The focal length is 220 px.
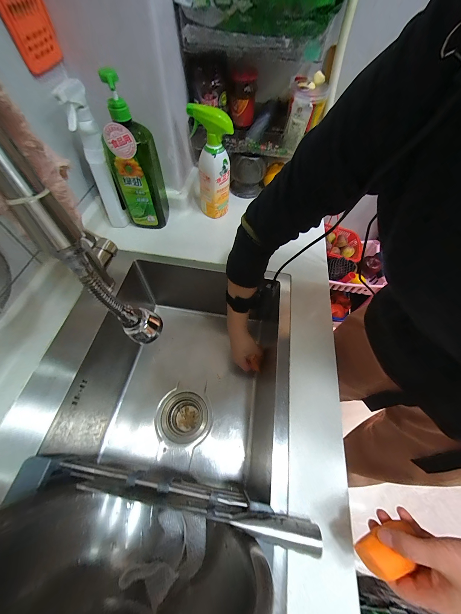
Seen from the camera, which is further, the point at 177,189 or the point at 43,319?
the point at 177,189

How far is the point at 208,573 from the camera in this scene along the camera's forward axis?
293mm

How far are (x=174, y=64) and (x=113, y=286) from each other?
1.513 ft

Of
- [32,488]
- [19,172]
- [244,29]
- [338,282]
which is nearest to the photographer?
[19,172]

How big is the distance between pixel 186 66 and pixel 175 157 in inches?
6.36

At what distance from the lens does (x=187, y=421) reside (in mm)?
580

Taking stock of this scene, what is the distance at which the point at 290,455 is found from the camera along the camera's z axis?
346 millimetres

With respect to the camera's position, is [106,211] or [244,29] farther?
[106,211]

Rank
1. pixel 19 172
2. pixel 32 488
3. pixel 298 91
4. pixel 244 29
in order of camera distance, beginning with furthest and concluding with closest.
pixel 298 91, pixel 244 29, pixel 32 488, pixel 19 172

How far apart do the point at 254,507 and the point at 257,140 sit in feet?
2.453

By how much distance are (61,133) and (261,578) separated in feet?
2.460

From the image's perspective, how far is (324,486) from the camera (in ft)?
1.075

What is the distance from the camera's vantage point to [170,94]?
47.9 centimetres

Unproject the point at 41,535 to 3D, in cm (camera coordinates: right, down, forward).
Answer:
(-22.1, 26.8, 26.2)

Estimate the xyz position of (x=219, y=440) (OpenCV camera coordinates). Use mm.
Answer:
(-27, 310, 519)

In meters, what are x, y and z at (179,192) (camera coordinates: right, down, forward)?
(-0.135, -0.306, 0.598)

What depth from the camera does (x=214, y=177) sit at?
0.523 metres

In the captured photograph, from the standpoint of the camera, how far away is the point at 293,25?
39.0cm

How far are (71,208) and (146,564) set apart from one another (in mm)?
424

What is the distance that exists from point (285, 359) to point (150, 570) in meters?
0.341

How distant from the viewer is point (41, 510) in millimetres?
273

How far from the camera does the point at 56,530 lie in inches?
10.84

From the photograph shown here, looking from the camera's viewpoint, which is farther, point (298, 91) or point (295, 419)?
point (298, 91)
